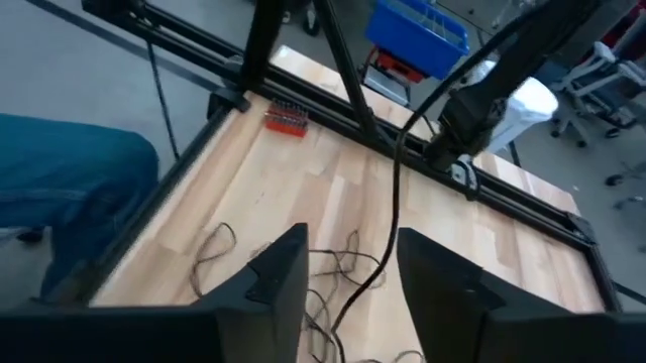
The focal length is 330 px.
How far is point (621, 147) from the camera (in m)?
3.478
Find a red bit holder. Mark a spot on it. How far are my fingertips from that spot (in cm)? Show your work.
Where the fingertips would meet: at (356, 238), depth ≈ 10.9 cm
Red bit holder: at (286, 116), depth ≈ 52.3 cm
Forward = object depth − fingertip depth = 52.3 − 10.9 = 41.4 cm
Right of the fingertips ≈ -7.2 cm
Down from the fingertips ≈ -12.5 cm
Total distance = √(forward² + right² + down²) = √(41.4² + (-7.2)² + (-12.5)²) = 43.8 cm
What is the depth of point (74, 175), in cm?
46.3
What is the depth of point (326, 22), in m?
0.443
